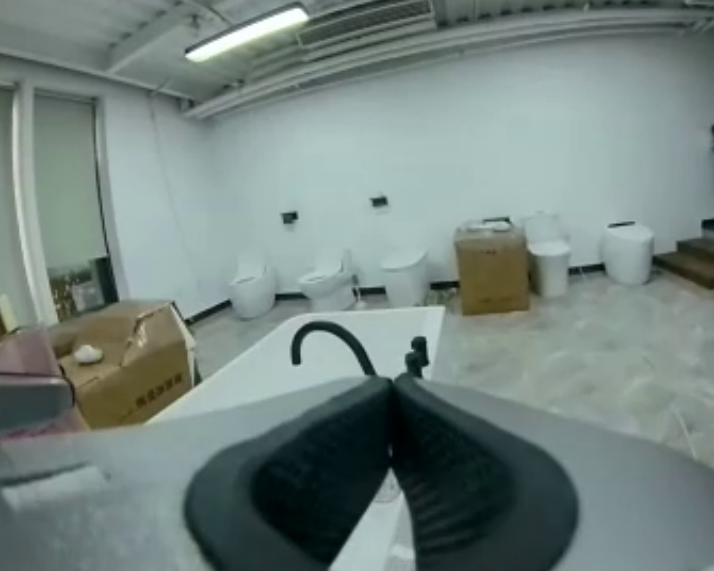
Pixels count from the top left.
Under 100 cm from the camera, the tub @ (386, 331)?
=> Nope
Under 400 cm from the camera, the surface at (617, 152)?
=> Yep
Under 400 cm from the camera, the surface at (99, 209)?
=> Yep
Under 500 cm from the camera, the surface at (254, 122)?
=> Yep
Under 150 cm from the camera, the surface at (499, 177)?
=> Nope
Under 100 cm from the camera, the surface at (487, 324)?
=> Nope
